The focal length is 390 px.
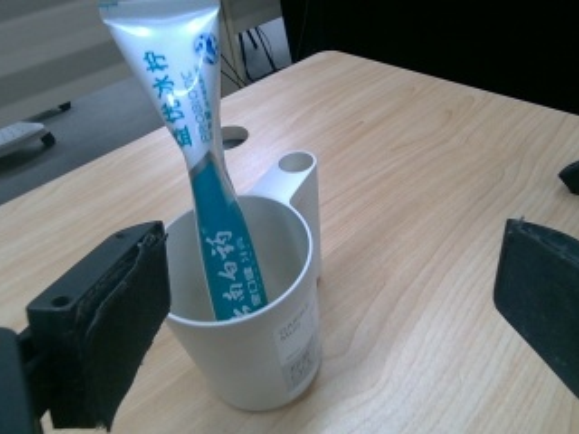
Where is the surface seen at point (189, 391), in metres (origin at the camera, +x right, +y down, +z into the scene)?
(-0.059, 0.102, 0.228)

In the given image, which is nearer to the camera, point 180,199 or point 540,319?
point 540,319

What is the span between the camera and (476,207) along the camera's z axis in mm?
309

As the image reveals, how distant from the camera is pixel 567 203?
0.301 metres

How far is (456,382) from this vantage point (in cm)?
21.4

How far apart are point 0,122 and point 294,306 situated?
4.564 ft

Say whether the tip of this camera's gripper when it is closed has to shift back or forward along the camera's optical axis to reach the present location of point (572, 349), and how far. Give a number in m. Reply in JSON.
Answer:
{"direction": "back", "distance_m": 0.042}

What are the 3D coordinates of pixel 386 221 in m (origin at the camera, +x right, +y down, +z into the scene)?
(0.076, 0.004, 0.309)

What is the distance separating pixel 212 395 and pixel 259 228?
0.103 m

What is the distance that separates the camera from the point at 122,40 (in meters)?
0.148

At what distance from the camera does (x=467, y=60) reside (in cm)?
99.6

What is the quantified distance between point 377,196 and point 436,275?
92 millimetres

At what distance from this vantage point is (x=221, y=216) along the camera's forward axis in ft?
0.541

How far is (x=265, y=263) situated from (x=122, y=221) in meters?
0.188

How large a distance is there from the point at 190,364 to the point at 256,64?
182.9 cm

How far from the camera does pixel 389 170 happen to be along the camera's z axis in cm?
35.5

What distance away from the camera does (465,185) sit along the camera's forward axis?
32.9 cm

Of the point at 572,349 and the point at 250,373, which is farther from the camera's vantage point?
the point at 250,373

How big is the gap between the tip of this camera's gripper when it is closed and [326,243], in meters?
0.189

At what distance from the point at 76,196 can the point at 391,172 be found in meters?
0.304

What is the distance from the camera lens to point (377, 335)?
23.9 centimetres

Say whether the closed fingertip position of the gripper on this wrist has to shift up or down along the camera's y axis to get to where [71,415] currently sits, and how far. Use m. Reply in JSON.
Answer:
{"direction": "down", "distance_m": 0.026}

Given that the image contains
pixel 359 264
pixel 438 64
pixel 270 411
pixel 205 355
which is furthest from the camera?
pixel 438 64

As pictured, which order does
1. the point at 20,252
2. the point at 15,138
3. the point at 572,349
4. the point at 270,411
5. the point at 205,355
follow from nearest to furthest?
1. the point at 572,349
2. the point at 205,355
3. the point at 270,411
4. the point at 20,252
5. the point at 15,138

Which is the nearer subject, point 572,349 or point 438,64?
point 572,349

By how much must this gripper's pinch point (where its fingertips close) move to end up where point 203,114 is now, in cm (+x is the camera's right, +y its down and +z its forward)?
(-4.4, -4.8, 4.1)

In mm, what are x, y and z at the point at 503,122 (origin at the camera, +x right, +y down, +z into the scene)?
(214, -95, 390)
